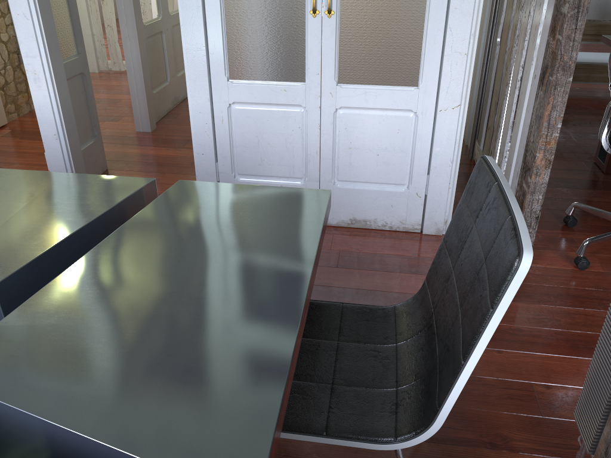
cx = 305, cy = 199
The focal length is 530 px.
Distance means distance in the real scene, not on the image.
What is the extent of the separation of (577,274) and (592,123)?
89.3 inches

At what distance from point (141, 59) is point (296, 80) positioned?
1.76 meters

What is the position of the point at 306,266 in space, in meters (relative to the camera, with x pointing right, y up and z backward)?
(0.00, -0.16, -1.23)

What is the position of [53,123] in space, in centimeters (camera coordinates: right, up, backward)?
(-127, 38, -265)

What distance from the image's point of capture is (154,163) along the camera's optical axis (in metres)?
3.42

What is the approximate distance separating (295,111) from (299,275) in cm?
139

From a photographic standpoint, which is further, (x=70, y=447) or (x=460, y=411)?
(x=460, y=411)

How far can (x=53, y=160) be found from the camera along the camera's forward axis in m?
2.75

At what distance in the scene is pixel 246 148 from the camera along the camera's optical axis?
258 cm

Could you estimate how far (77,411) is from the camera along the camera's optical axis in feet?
2.84

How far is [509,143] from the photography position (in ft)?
12.3

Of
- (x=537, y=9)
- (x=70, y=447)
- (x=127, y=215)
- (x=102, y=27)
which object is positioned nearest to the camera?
(x=70, y=447)

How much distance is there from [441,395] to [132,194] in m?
1.04

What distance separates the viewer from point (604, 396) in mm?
1149

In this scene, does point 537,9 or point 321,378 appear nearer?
point 321,378

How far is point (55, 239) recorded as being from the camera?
4.39 feet

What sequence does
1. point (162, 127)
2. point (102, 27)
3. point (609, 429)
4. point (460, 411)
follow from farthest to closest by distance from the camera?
point (102, 27) → point (162, 127) → point (460, 411) → point (609, 429)

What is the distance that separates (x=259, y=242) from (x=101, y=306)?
401 mm

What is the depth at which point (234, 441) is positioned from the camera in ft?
2.68

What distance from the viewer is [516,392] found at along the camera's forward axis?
68.5 inches

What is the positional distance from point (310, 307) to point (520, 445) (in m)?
0.78

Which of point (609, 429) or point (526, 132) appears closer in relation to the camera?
point (609, 429)

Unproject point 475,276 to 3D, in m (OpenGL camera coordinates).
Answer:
(0.32, -0.15, -1.01)
